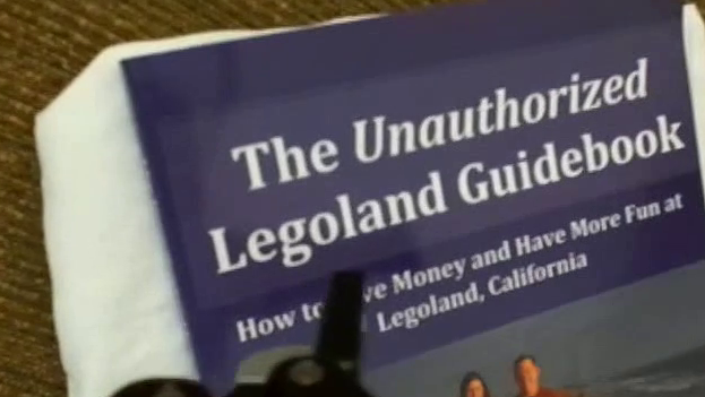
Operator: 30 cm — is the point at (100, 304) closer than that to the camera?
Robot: yes
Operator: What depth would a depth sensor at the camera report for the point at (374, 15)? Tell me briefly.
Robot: 22.3 cm, roughly.
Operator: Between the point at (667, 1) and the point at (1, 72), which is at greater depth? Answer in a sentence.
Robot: The point at (667, 1) lies farther out.
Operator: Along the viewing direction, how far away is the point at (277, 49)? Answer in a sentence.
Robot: The depth is 19.9 cm.
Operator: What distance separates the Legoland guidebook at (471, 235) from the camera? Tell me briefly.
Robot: Approximately 21.7 cm.
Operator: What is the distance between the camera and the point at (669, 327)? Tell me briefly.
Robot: Approximately 24.0 cm.
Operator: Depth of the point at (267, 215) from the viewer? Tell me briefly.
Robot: 19.8 cm, roughly.
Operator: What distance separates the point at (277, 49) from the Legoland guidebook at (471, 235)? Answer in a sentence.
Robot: The distance is about 6.9 cm.
